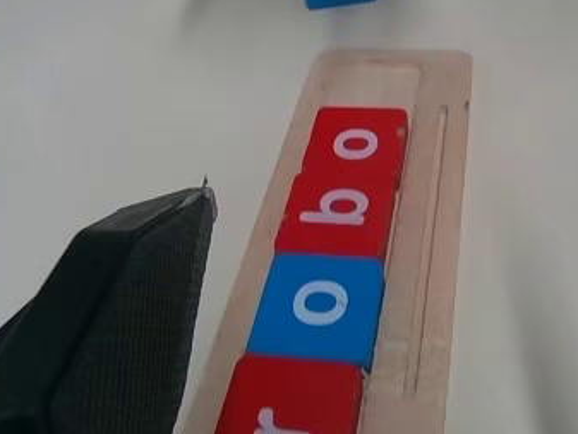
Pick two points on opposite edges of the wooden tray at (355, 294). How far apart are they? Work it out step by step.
Real size ≈ 5.9 cm
Edge pixels: (236, 284), (453, 303)
Size in pixels = √((453 − 236)² + (303 − 284)²) = 218 px
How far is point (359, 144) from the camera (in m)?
0.213
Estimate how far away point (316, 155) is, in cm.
21.1
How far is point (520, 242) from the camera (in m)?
0.194
